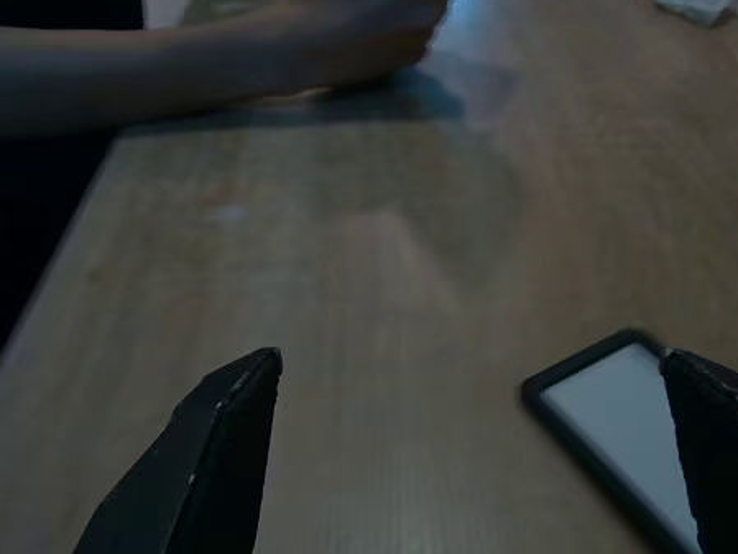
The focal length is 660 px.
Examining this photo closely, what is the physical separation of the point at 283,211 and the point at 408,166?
0.253ft

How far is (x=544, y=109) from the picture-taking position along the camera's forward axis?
41.7 cm

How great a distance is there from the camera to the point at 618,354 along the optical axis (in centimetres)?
26.1

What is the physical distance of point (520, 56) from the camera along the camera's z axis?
1.540ft

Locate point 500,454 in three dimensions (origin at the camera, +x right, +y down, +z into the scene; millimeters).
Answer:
(48, 64, 234)

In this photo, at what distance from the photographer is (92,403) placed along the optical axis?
10.35 inches

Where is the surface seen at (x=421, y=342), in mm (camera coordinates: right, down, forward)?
(22, 28, 276)

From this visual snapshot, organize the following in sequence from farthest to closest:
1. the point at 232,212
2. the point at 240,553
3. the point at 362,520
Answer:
the point at 232,212 → the point at 362,520 → the point at 240,553

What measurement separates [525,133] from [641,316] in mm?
156

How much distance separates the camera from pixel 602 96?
1.395 ft

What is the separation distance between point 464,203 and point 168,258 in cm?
15.1

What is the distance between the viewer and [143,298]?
0.300 meters

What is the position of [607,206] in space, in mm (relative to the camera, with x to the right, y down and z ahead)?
(127, -38, 344)

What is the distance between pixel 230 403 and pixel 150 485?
16 mm

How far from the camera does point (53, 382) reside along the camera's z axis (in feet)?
0.892

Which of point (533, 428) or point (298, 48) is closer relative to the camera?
point (533, 428)

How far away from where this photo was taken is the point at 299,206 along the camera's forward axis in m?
0.348

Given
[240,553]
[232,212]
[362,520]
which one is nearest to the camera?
[240,553]

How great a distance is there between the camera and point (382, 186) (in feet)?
1.180

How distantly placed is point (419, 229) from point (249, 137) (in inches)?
5.22

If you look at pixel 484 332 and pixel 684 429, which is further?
pixel 484 332

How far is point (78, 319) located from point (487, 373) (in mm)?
177
